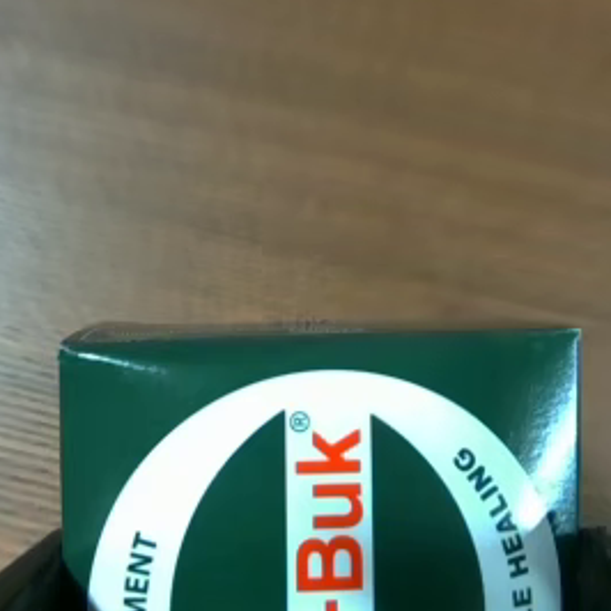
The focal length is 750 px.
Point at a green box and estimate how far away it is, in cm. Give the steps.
Position in the image: (322, 476)
Opposite edges: (65, 520), (577, 520)
Apparent span = 577 - 65 = 512 px
True span ~ 5.9 cm
Distance from the camera = focal length * true span / apparent span = 750 * 5.9 / 512 = 8.6 cm
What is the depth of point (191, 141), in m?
0.206
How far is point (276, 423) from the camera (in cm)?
8.5
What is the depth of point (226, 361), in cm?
8.5
